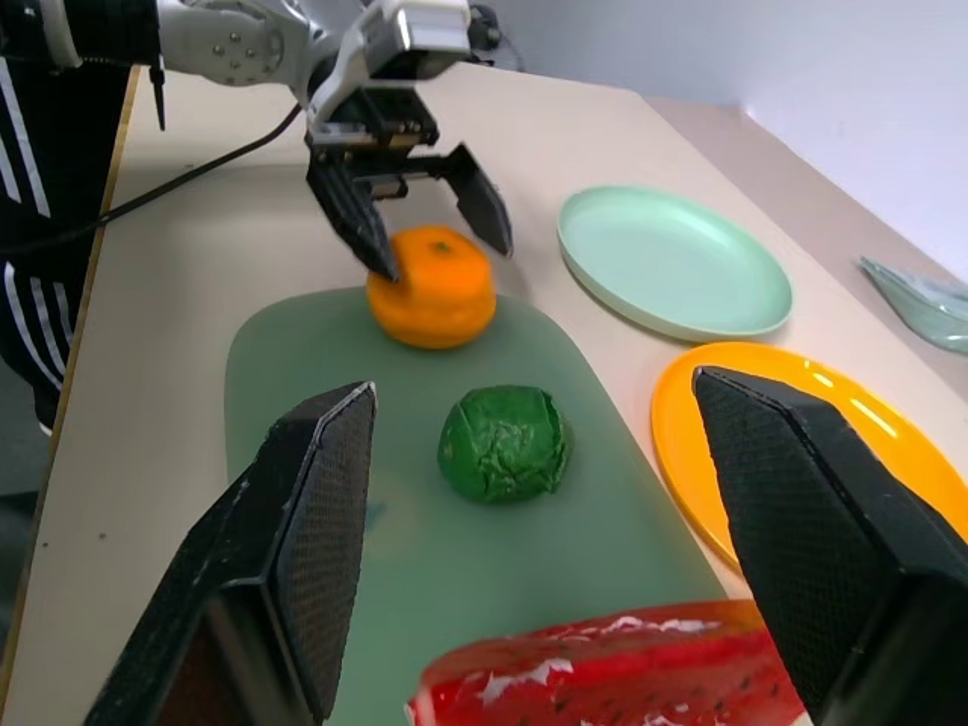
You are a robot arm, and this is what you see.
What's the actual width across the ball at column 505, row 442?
roughly 6.0 centimeters

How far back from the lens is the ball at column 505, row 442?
roughly 26.6 centimeters

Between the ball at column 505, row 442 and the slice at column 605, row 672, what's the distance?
roughly 11.1 centimeters

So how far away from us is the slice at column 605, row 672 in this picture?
roughly 17.3 centimeters

